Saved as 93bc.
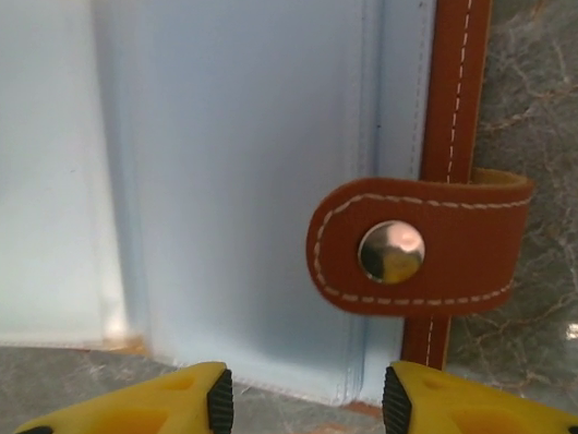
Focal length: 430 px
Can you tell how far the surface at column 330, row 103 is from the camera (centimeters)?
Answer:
8.3 cm.
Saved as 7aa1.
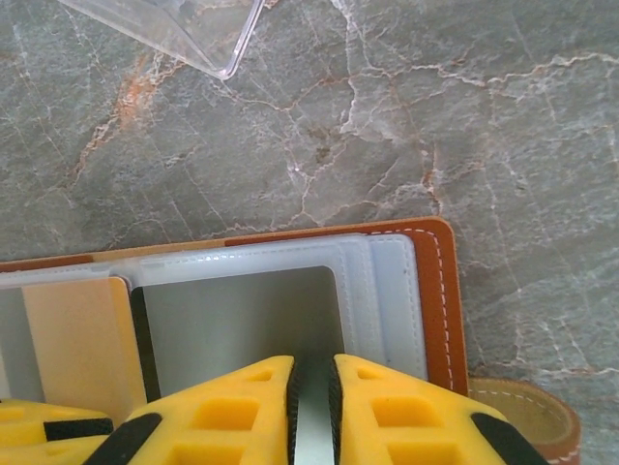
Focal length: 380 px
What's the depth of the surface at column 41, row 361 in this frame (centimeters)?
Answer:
11.4 cm.
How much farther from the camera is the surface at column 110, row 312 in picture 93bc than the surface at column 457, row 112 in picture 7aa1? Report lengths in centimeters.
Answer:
3.0 cm.
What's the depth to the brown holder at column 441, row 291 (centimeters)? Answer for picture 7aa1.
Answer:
8.7 cm.
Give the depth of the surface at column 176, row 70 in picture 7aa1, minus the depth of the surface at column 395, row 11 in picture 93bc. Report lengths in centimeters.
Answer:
2.8 cm.
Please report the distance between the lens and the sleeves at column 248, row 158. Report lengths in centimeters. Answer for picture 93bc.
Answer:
9.3 cm.
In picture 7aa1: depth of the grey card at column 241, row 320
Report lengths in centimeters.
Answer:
9.6 cm.
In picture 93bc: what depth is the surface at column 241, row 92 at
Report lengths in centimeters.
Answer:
9.0 cm.
